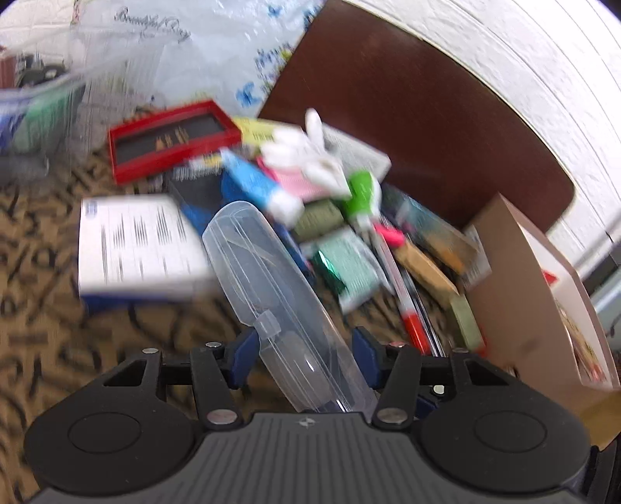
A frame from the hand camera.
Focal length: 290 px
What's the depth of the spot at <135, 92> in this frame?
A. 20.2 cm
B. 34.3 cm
B
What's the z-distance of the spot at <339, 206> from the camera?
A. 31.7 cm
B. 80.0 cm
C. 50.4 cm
A
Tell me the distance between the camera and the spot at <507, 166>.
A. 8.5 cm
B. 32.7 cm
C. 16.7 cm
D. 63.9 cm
B
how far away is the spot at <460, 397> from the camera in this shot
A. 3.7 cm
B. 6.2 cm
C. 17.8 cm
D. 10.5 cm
B
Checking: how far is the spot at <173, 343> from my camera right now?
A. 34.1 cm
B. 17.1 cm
B
